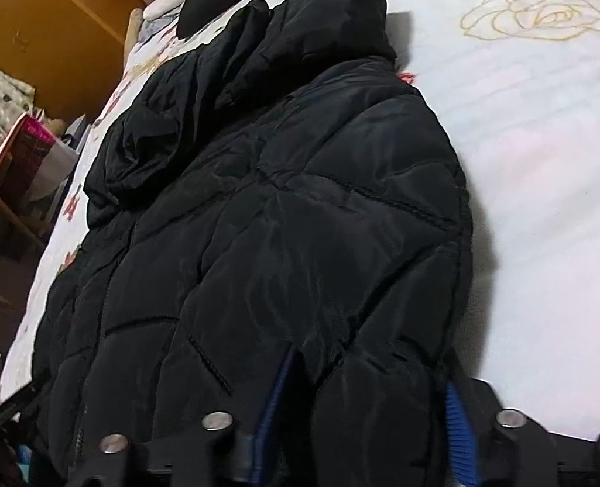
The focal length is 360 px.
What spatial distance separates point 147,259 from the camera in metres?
0.22

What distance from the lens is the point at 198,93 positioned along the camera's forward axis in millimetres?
318

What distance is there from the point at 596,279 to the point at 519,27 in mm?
252

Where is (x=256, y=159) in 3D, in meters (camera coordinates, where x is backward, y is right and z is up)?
(-0.220, -0.028, 0.052)

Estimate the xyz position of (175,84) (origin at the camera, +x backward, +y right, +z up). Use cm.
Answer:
(-32.8, -13.2, 16.1)

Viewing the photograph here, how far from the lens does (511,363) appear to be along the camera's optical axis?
0.316 feet

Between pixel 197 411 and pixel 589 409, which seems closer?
pixel 589 409

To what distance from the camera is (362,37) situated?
0.26m

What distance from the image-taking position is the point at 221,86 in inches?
12.32

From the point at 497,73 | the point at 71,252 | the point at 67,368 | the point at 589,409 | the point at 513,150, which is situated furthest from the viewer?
the point at 71,252

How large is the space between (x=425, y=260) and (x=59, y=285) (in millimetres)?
452

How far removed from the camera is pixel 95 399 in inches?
6.80

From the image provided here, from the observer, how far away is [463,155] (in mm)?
155

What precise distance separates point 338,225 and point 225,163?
0.14 meters

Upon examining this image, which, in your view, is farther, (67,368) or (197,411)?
(67,368)

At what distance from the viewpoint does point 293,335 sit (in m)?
0.12

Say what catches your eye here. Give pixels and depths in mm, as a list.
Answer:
- jacket [269, 232]: 150 mm
